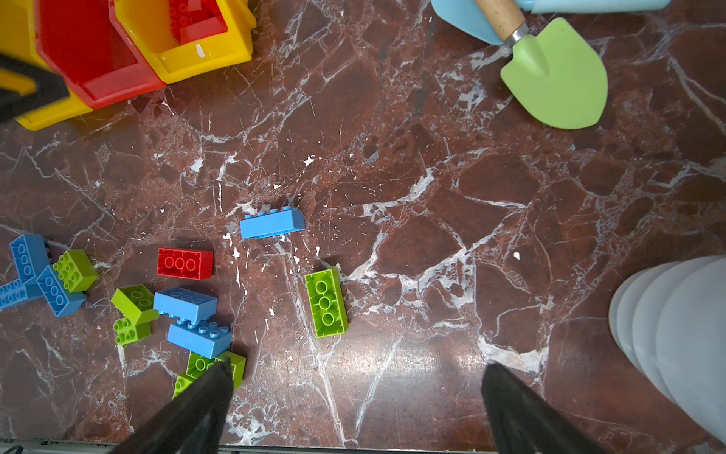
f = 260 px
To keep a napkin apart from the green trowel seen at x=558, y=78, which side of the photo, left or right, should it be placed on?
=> left
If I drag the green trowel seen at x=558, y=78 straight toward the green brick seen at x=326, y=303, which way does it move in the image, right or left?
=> left
